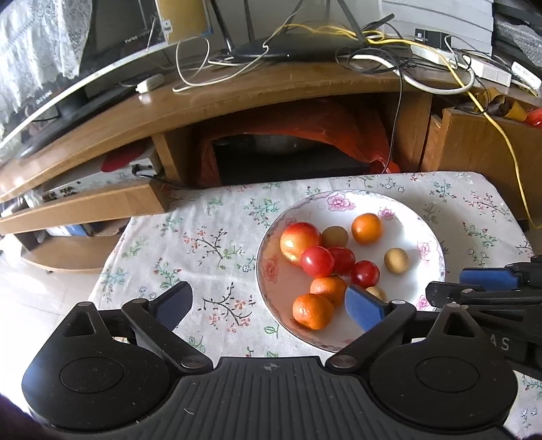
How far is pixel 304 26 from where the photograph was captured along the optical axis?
39.7 cm

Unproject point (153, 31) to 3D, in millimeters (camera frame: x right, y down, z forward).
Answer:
(-224, -376, 335)

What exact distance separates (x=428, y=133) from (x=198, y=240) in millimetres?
415

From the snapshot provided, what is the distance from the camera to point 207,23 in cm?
34.2

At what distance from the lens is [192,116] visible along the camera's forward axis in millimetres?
271

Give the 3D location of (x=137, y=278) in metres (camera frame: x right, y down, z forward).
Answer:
(-0.161, 0.060, 0.273)

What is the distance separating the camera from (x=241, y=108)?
0.27 m

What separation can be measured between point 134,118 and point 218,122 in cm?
15.0

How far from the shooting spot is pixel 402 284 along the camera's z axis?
21.8 cm

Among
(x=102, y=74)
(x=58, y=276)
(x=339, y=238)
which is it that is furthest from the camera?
(x=58, y=276)

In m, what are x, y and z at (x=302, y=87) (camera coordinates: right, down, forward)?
(0.037, -0.166, 0.263)

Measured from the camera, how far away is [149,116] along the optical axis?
0.28 metres

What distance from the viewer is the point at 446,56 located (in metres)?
0.32

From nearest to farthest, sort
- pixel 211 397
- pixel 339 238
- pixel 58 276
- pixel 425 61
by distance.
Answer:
pixel 211 397, pixel 339 238, pixel 425 61, pixel 58 276

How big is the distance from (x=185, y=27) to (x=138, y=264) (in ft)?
1.39

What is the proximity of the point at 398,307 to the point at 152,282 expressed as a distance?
26.3 cm

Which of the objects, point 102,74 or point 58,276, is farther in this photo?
point 58,276

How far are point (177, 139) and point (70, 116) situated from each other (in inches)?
16.67

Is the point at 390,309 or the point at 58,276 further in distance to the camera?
the point at 58,276

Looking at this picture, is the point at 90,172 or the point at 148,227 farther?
the point at 90,172

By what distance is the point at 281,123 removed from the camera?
0.38 metres

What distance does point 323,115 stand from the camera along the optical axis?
14.65 inches

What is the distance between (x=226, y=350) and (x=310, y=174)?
0.30m
